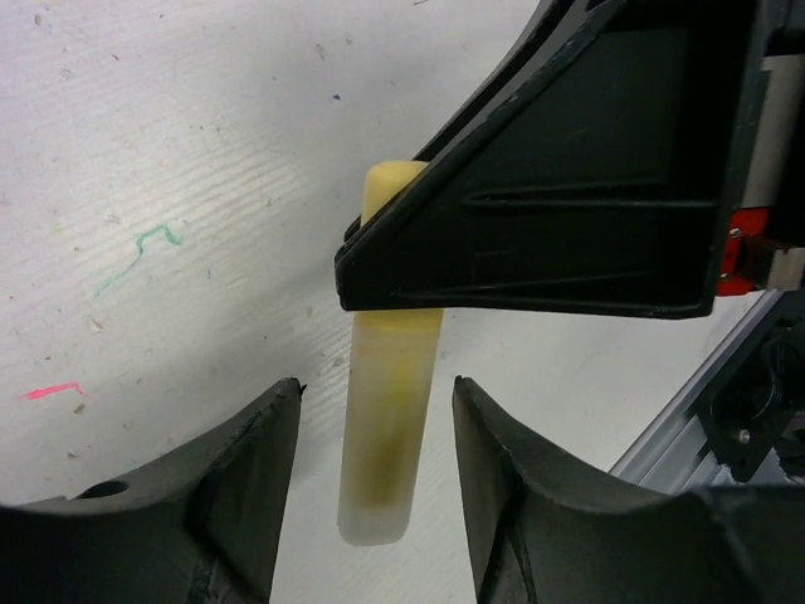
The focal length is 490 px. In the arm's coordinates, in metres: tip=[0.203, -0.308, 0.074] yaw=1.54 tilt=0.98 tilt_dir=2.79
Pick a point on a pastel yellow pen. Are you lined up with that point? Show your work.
Pastel yellow pen: at (393, 359)
Where the gripper would land if lowered straight down: (383, 386)
Offset right in the image ≈ -0.008 m (as if seen from straight overhead; perspective puts the point's pixel right of the landing spot)
Offset up in the image ≈ 0.009 m
Image right, in the arm's axes = (cos(yaw), sin(yaw)) = (cos(1.54), sin(1.54)) = (0.031, 1.000)
Image up, in the arm's axes = (-sin(yaw), cos(yaw)) = (-1.000, 0.031)
Move = offset right * image right + offset up * image up = -0.008 * (0.031, 1.000) + 0.009 * (-1.000, 0.031) = (-0.009, -0.008) m
Goal = tip + move = (0.203, -0.308) + (-0.009, -0.008) = (0.194, -0.316) m
Length of the move = sqrt((-0.009)^2 + (-0.008)^2) = 0.012 m
Lined up (within 0.02 m)? 0.012 < 0.02, so yes
